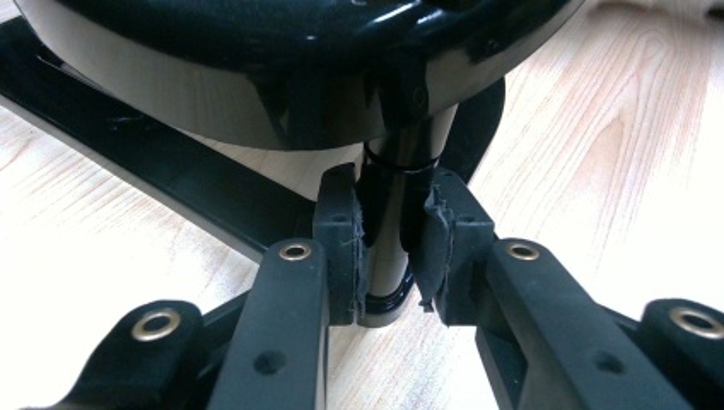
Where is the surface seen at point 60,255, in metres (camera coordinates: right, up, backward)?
(-0.116, -0.019, -0.142)

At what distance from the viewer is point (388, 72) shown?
5.4 cm

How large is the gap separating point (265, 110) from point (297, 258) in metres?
0.03

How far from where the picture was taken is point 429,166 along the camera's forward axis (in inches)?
3.35

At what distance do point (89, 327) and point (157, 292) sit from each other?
0.076ft

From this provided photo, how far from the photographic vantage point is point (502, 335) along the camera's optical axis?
7.3 cm

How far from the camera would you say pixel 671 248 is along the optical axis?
156mm

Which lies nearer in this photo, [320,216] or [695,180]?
[320,216]

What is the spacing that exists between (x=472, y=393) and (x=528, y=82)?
176 millimetres

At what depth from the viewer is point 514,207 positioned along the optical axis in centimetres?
16.5

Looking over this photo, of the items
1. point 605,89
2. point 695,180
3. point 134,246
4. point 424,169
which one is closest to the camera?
point 424,169

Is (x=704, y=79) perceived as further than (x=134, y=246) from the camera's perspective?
Yes

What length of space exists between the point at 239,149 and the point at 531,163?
0.14m

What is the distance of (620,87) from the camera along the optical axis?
21.9 centimetres

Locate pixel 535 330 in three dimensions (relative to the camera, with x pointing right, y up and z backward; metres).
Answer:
(0.027, -0.019, -0.057)

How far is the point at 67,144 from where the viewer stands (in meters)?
0.17

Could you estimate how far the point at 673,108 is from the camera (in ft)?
0.69
